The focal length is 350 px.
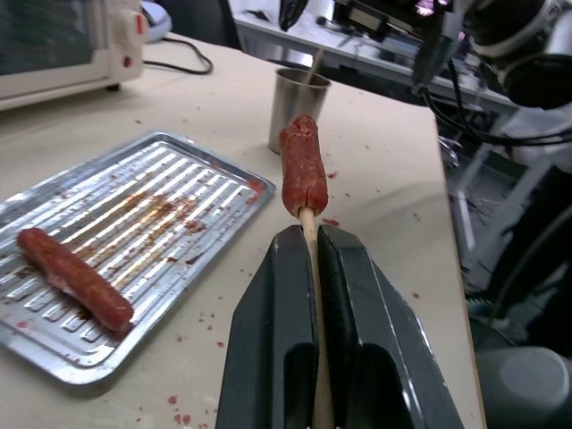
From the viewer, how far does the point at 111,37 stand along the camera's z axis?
0.389 metres

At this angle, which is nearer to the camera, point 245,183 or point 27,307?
point 27,307

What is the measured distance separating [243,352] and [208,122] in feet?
1.319

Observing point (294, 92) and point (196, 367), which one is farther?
point (294, 92)

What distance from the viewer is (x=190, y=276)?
0.227m

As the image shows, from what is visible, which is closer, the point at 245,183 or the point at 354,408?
the point at 354,408

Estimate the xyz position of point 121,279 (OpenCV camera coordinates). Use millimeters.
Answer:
(-101, 38, 217)

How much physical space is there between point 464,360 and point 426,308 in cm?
4.3

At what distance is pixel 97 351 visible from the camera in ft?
0.584

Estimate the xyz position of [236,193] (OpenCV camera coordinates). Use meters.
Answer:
(-0.043, -0.022, 0.316)

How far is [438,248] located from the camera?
319 millimetres

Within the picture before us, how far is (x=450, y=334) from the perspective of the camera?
0.794 feet

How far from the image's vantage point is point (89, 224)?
0.804 feet

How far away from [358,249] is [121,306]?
15.9 cm

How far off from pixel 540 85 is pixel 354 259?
13.01 inches

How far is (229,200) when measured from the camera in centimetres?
30.5

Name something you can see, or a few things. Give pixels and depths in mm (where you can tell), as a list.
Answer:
- wooden skewer (310, 232)
- cup (297, 107): 370 mm

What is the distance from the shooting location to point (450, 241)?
1.089 ft
